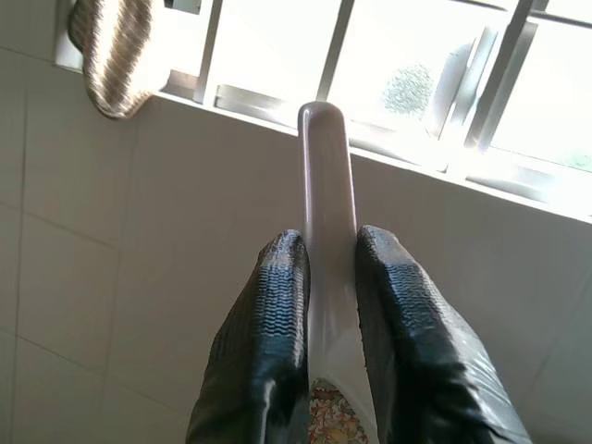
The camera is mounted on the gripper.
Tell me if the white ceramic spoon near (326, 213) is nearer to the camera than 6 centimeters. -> no
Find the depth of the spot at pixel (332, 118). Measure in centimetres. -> roughly 11.3 centimeters
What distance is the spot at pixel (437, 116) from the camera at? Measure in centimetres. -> roughly 51.3 centimeters
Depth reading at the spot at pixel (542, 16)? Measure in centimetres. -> roughly 44.4 centimeters
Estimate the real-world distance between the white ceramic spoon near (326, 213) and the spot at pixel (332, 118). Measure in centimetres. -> roughly 3.0 centimeters
